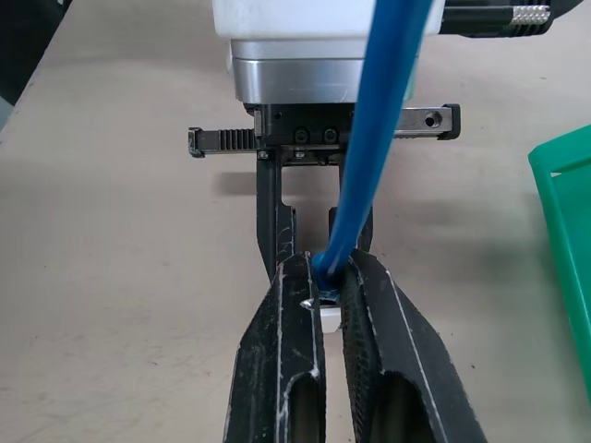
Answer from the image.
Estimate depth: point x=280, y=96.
0.098 meters
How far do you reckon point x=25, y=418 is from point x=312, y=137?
0.149 meters
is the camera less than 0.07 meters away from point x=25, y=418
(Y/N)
N
